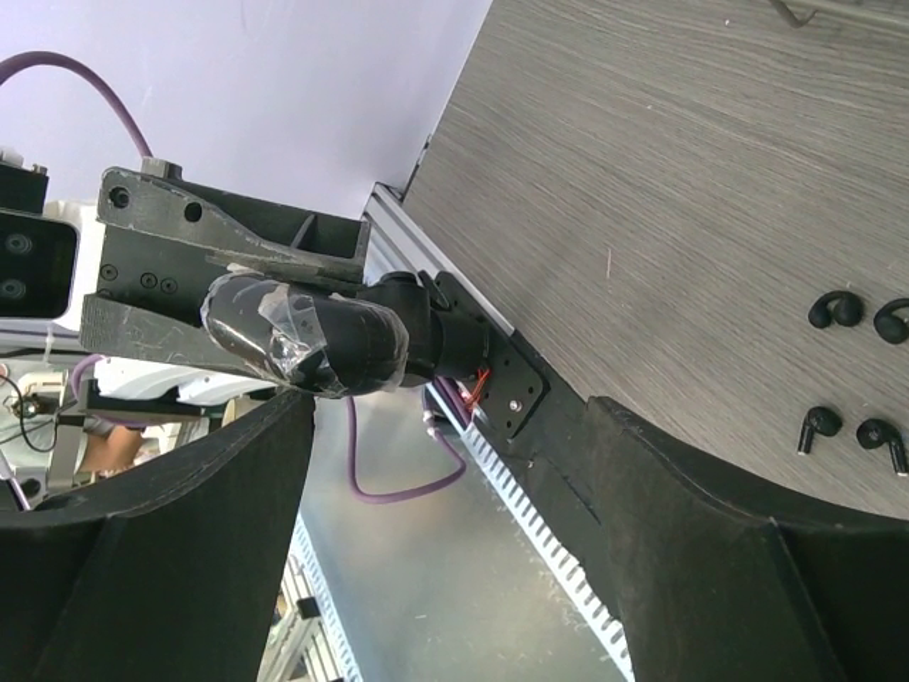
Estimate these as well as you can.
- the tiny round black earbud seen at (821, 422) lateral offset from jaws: Right: 210 mm
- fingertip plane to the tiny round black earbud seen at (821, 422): 84 mm
